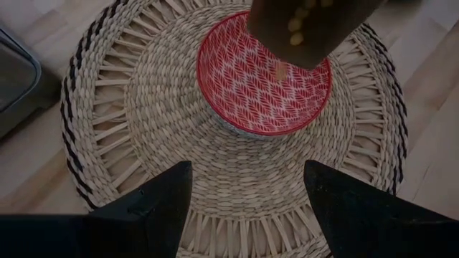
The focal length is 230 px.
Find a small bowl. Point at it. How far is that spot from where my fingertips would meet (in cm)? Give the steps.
Where the fingertips would meet: pixel (252, 171), depth ≈ 11.0 cm
Small bowl: pixel (250, 100), depth ≈ 20.5 cm
Ahead = object depth - fingertip depth = 20.5 - 11.0 = 9.5 cm
Right of the fingertips ≈ 0.7 cm
Down from the fingertips ≈ -4.6 cm
Total distance = sqrt(ahead^2 + right^2 + down^2) = sqrt(9.5^2 + 0.7^2 + (-4.6)^2) = 10.6 cm
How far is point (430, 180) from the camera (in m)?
0.258
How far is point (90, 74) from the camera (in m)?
0.246
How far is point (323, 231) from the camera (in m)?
0.090
